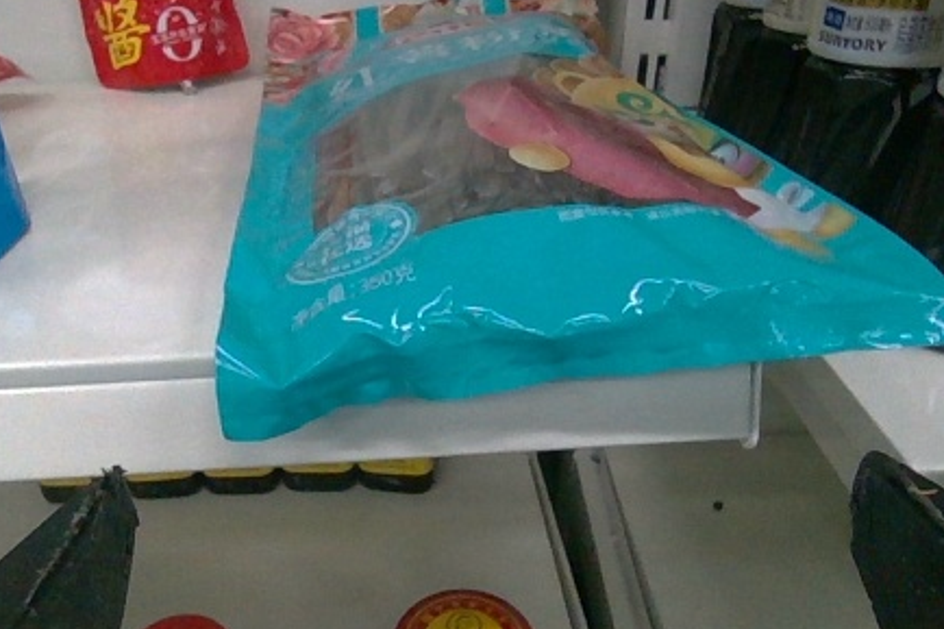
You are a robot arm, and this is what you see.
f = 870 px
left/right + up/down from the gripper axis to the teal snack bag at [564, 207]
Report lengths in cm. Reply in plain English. Aligning the claw with the teal snack bag at [564, 207] in gripper coordinates takes 3.8 cm right and 3.3 cm down.
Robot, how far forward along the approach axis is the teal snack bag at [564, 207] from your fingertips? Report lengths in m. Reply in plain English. Along where the gripper points, the separation between its tips and the teal snack bag at [564, 207] is 0.163 m.
